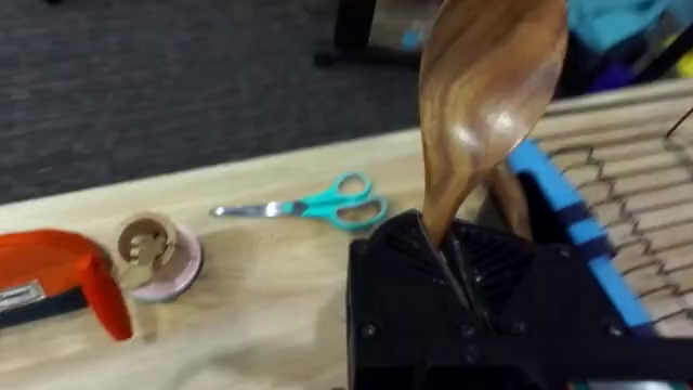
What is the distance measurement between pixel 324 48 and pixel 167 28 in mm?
739

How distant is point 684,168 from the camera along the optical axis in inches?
23.07

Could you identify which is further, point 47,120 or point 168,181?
point 47,120

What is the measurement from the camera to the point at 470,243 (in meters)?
0.170

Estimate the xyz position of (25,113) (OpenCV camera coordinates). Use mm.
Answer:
(-1224, -330, 1516)

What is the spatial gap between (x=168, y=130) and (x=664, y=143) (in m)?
1.530

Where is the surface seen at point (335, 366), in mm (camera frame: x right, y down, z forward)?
(-9, 170, 400)

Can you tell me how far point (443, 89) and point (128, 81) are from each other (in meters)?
1.806

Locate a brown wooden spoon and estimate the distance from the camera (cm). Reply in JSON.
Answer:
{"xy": [488, 92], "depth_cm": 17.1}

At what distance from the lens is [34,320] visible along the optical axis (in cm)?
38.7

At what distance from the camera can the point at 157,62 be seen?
1723 mm

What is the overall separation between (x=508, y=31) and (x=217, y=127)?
1.557 metres

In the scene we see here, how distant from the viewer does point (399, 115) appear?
1765 millimetres

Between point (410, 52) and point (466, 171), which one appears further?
point (410, 52)

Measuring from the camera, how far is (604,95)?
64.0cm

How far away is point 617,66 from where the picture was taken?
5.819ft

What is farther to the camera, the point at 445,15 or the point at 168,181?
the point at 168,181

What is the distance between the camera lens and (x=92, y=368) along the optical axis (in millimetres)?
375
